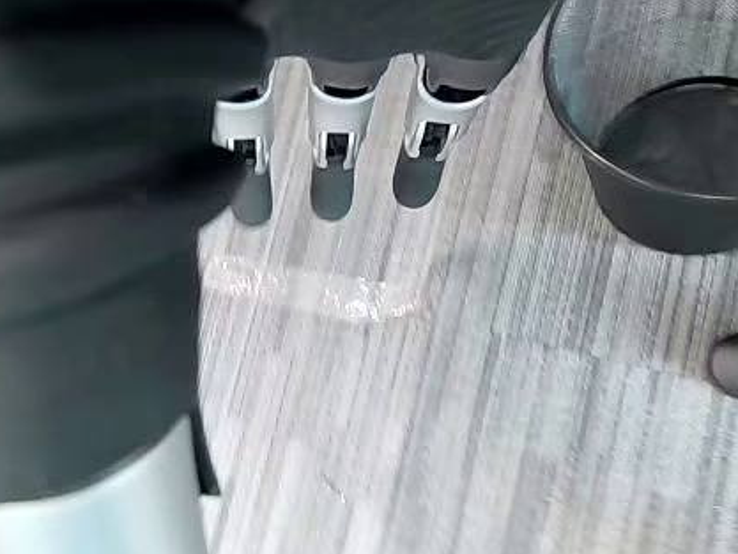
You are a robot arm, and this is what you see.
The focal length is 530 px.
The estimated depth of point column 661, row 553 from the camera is twenty-two inches.
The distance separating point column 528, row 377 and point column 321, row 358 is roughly ten inches.
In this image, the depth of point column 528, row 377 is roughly twenty-four inches.
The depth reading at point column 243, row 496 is twenty-eight inches.
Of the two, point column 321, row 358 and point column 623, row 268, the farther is point column 321, row 358.
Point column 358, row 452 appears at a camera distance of twenty-six inches.
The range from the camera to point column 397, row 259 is twenty-six inches.
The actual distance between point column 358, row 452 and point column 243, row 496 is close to seven inches.
